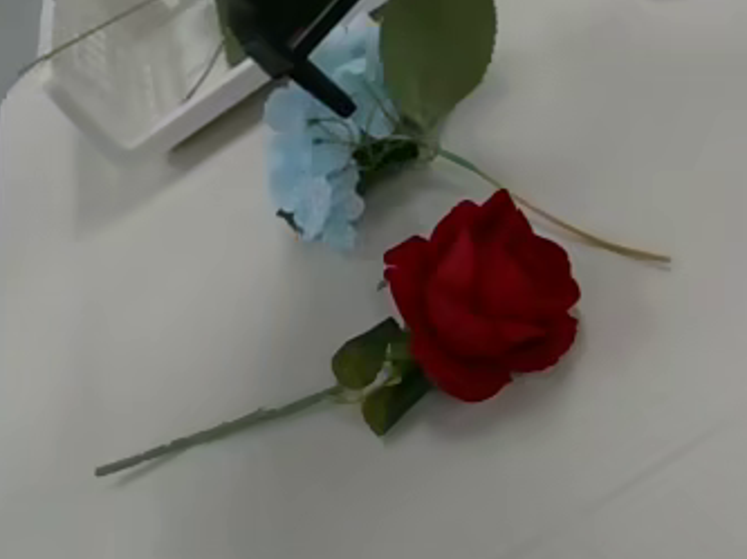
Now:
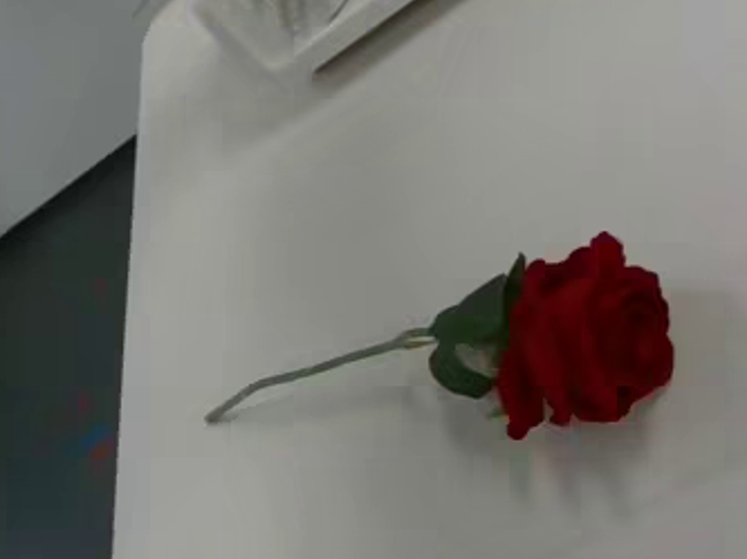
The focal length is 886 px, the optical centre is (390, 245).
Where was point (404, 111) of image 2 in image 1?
[259, 189]
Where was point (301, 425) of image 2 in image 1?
[154, 507]
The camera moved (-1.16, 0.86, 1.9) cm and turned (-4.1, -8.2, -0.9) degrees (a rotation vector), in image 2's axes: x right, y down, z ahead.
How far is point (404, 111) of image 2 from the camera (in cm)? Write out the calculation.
Match in image 1: (259, 189)
Lens distortion: small
Corrected for the turn = (259, 189) rotated by (4.1, 8.2, 0.9) degrees = (388, 125)
Disparity in x = 388 - 404 = -16 px
Pixels from centre = 388 - 390 = -2 px
Depth = (focal length * move right - pixels from centre * move ahead) / disparity = (886 * (-1.16) - (-2) * 1.9) / (-16) = (-1027.76 - (-3.8)) / (-16) = -1023.96 / (-16) = 64.0 cm
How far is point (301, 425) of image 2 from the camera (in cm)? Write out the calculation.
Match in image 1: (154, 507)
Lens distortion: small
Corrected for the turn = (154, 507) rotated by (4.1, 8.2, 0.9) degrees = (285, 431)
Disparity in x = 285 - 301 = -16 px
Pixels from centre = 285 - 390 = -105 px
Depth = (focal length * move right - pixels from centre * move ahead) / disparity = (886 * (-1.16) - (-105) * 1.9) / (-16) = (-1027.76 - (-199.5)) / (-16) = -828.26 / (-16) = 51.8 cm
